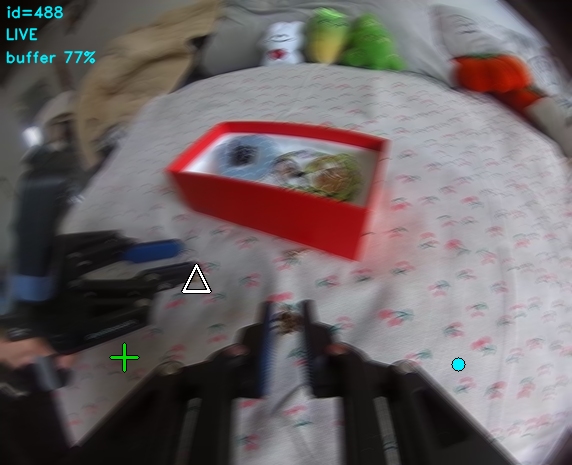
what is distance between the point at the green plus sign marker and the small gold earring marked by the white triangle 97mm
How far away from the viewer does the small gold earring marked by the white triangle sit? 171mm
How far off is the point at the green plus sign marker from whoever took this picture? 128mm
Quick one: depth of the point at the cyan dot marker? 100mm
